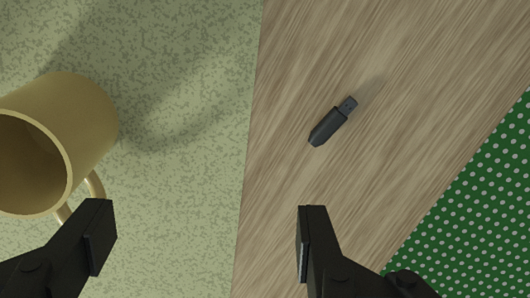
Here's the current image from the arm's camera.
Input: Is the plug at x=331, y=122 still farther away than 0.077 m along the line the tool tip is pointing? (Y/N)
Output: Y.
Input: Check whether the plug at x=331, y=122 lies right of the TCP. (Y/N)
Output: Y.
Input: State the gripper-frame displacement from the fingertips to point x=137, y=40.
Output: 0.07 m to the left, 0.01 m up, 0.19 m forward.
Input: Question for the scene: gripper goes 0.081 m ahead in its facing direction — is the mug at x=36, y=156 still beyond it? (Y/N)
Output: Y.
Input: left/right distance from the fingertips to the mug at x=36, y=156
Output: 0.15 m to the left.
